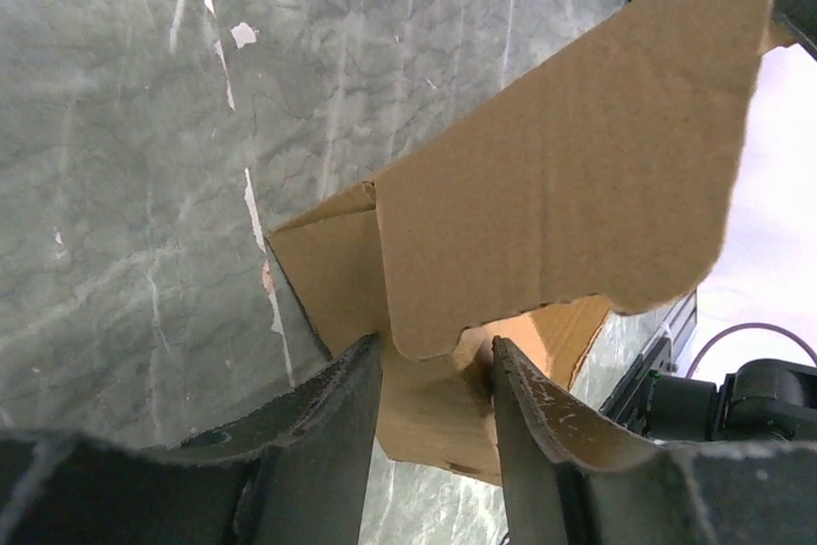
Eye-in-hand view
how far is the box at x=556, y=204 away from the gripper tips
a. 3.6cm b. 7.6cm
b
